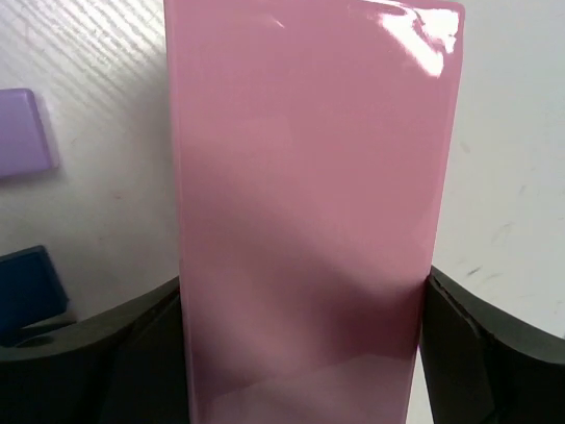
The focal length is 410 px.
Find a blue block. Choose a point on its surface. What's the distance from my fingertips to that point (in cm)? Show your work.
Where the fingertips would meet: pixel (316, 270), depth ≈ 14.9 cm
Blue block: pixel (33, 297), depth ≈ 16.8 cm
Ahead = object depth - fingertip depth = 16.8 - 14.9 = 1.9 cm
Right of the fingertips ≈ -11.9 cm
Down from the fingertips ≈ 1.4 cm
Total distance = √(ahead² + right² + down²) = √(1.9² + (-11.9)² + 1.4²) = 12.1 cm
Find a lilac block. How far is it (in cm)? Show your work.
Position in the image: (24, 148)
Edge pixels: (13, 88), (27, 172)
Size in the image = √((27 - 13)² + (172 - 88)²) = 85 px
True size ≈ 2.9 cm
Distance from the camera = focal length · true size / size in the image = 410 · 2.9 / 85 = 14.0 cm
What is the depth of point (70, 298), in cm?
18.8
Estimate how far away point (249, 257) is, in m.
0.10
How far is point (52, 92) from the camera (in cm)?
16.9
